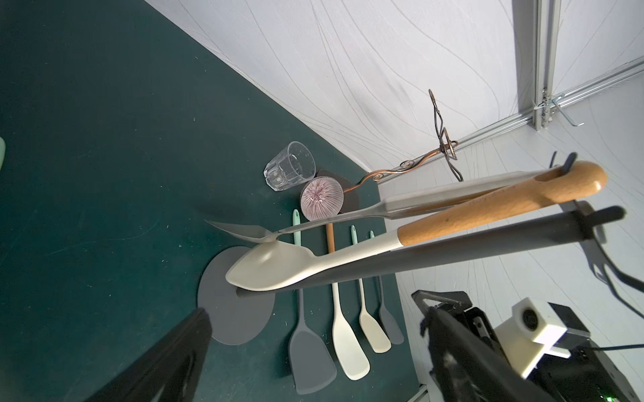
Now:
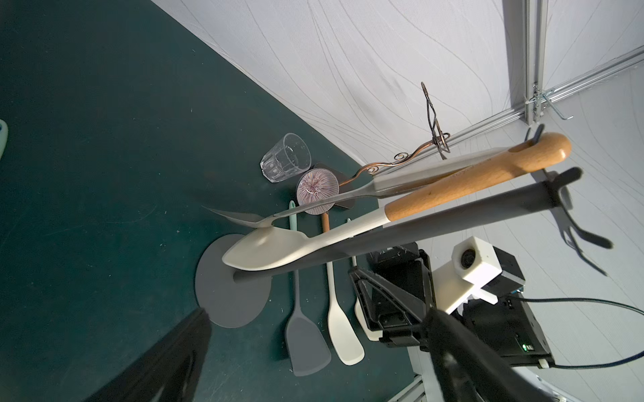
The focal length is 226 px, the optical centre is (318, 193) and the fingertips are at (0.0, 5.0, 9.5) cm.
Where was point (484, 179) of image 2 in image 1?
[508, 208]
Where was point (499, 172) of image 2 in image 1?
[525, 202]
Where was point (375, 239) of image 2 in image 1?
[386, 262]
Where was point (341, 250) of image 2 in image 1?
[349, 270]
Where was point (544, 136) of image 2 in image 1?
[577, 165]
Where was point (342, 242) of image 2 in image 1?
[351, 263]
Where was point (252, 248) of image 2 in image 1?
[256, 265]
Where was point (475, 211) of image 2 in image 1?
[497, 240]
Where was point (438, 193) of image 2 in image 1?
[457, 220]
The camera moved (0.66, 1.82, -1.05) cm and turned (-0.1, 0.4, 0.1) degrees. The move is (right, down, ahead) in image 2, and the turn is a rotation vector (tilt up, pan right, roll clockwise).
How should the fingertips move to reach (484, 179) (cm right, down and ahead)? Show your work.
Same point in image 1: (508, 208)
Lens distortion: small
Corrected for the turn = (508, 208) rotated by (0.1, -0.4, -0.1) degrees = (505, 207)
Shift in y = 207 - 179 = 28 px
Pixels from centre = 207 - 193 = 14 px
Depth = (focal length * move down - pixels from centre * move ahead) / shift = (226 * 1.82 - 14 * (-1.05)) / 28 = (411.32 - (-14.7)) / 28 = 426.02 / 28 = 15.2 cm
Right of the camera = (x - centre x) * depth / focal length = (484 - 318) * 15.2 / 226 = 11.2 cm
Down from the camera = (y - centre y) * depth / focal length = (179 - 193) * 15.2 / 226 = -0.9 cm
From the fingertips = (right, down, depth) - fingertips = (11.2, -0.9, 15.2) - (0.0, 5.0, 9.5) = (11.2, -5.9, 5.7) cm
Would closing now pinch that exact spot? no
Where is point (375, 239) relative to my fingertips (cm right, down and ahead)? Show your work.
Same point in image 1: (386, 262)
Lens distortion: small
Corrected for the turn = (386, 262) rotated by (0.1, -0.4, -0.1) degrees = (384, 261)
Shift in y = 261 - 239 = 22 px
Pixels from centre = 261 - 193 = 68 px
Depth = (focal length * move down - pixels from centre * move ahead) / shift = (226 * 1.82 - 68 * (-1.05)) / 22 = (411.32 - (-71.4)) / 22 = 482.72 / 22 = 21.9 cm
Right of the camera ≈ 5.5 cm
Down from the camera ≈ 4.2 cm
From the fingertips = (right, down, depth) - fingertips = (5.5, 4.2, 21.9) - (0.0, 5.0, 9.5) = (5.5, -0.8, 12.4) cm
Would closing now pinch that exact spot? no
